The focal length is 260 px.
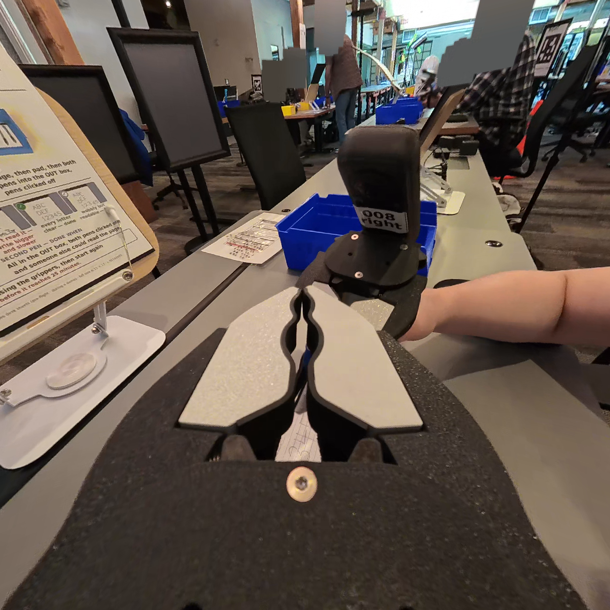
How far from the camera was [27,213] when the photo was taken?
268 millimetres

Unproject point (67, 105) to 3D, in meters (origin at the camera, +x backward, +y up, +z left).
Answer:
(-0.721, 0.561, 0.670)

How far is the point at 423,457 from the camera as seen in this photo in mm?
58

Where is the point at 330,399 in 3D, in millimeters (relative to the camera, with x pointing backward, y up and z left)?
(-70, -26, -7)

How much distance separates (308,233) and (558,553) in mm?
477

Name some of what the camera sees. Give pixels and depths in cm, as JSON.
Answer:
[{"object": "white stand", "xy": [76, 363], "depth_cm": 38.7}, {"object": "notepad", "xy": [298, 442], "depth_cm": 28.8}, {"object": "printed sheet", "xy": [247, 240], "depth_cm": 69.0}]

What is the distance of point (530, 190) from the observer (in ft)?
8.57

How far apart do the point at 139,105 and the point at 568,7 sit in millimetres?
7513

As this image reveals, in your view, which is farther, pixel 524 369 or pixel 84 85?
pixel 84 85

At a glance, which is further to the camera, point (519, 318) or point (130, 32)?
point (130, 32)

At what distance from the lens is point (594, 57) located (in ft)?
4.15

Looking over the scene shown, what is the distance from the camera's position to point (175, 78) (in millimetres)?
723

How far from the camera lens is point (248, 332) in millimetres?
94

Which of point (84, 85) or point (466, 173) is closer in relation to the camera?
point (84, 85)

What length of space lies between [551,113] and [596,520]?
2.18 meters

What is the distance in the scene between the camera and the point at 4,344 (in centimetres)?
23.8

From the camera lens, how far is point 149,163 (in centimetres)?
257.9

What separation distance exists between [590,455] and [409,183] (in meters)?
0.34
